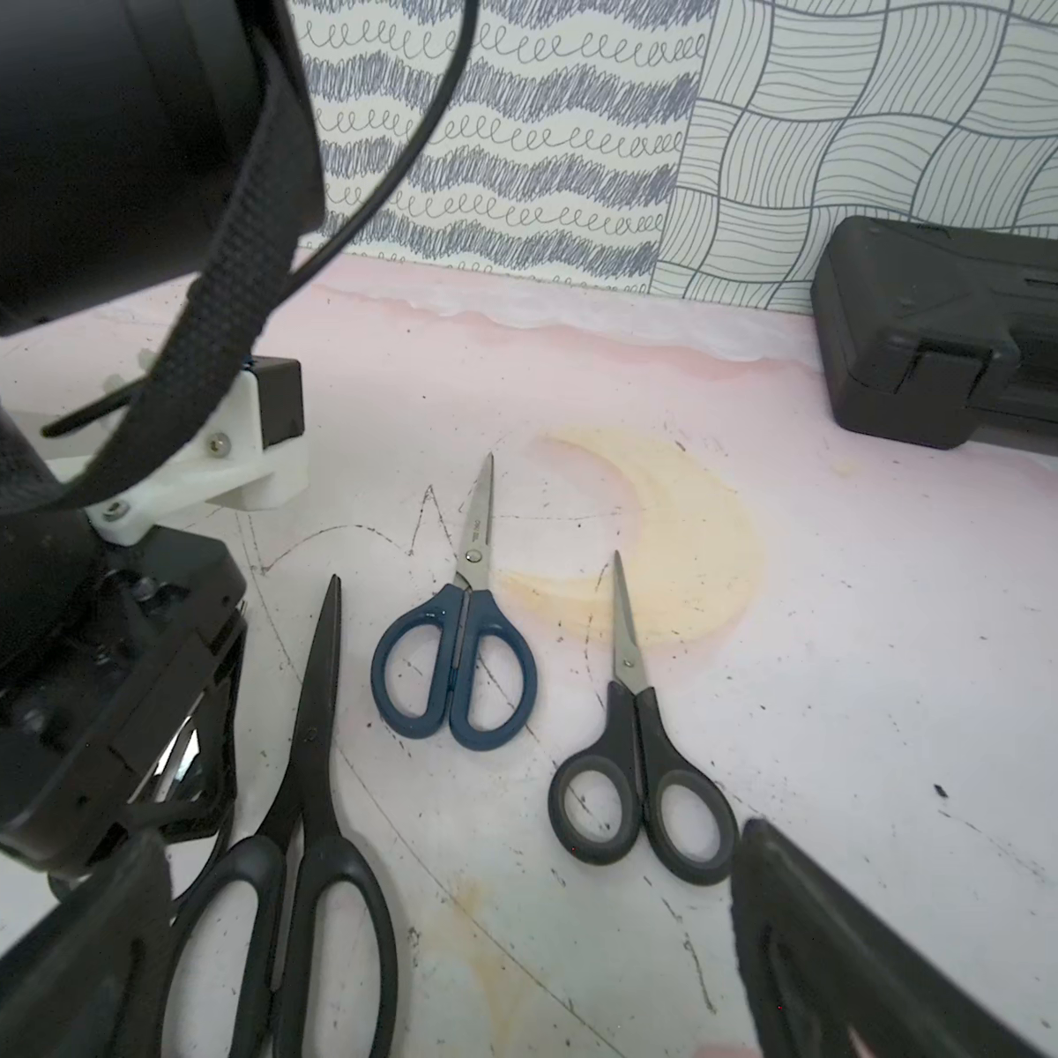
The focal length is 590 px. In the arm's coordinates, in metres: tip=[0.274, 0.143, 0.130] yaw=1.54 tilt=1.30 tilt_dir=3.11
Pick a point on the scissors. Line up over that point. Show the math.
Scissors: at (461, 607)
Spot straight below the gripper: (443, 1023)
Error right in the image ~ 0.007 m
Error up in the image ~ 0.136 m
Image right, in the arm's axes = (cos(yaw), sin(yaw)) = (cos(1.54), sin(1.54)) = (0.031, 1.000)
Image up, in the arm's axes = (-sin(yaw), cos(yaw)) = (-1.000, 0.031)
Move = error right * image right + error up * image up = 0.007 * (0.031, 1.000) + 0.136 * (-1.000, 0.031) = (-0.136, 0.011) m
Goal = tip + move = (0.274, 0.143) + (-0.136, 0.011) = (0.138, 0.154) m
Distance to move = sqrt((-0.136)**2 + 0.011**2) = 0.136 m
Already lined up (within 0.02 m)? 0.136 >= 0.02, so no
